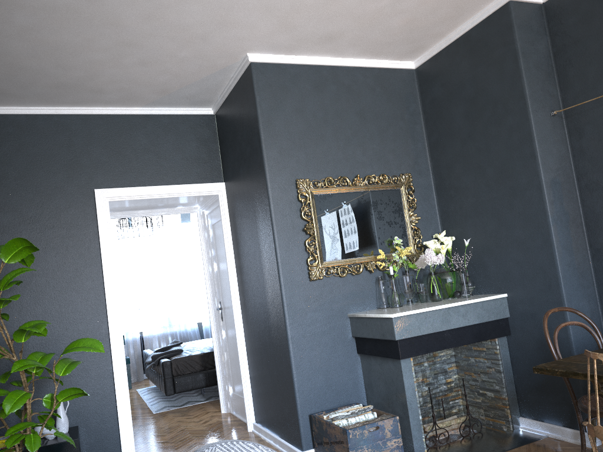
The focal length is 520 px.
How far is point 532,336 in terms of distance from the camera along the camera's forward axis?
3623mm

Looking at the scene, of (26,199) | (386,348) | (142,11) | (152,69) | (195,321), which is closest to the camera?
(142,11)

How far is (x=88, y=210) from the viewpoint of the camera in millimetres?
4416

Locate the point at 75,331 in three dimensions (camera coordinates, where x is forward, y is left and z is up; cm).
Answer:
(425, 184, -79)

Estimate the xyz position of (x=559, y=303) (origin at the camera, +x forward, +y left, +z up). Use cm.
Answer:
(339, -167, -45)

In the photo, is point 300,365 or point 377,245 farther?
point 377,245

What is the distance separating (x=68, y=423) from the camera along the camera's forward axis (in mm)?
3900

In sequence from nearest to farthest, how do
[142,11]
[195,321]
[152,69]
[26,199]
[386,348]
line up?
[142,11], [386,348], [152,69], [26,199], [195,321]

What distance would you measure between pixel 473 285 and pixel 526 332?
0.50 m

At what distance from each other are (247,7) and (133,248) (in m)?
6.79

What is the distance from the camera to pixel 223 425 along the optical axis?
5.03 metres

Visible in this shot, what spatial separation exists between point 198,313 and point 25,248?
6619 mm

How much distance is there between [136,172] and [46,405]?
2136 mm

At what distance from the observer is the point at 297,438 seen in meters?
3.75

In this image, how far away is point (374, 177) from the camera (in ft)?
13.9

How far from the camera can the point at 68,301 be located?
4.26m

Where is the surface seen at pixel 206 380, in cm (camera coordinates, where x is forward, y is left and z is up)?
(630, 114, -176)

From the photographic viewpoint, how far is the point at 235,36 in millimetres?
3609

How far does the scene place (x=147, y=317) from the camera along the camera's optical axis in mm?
8785

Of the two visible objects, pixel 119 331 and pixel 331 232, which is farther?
pixel 119 331

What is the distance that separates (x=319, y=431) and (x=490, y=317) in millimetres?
1450

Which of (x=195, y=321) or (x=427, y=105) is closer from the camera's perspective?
(x=427, y=105)

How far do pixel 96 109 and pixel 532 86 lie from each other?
349cm
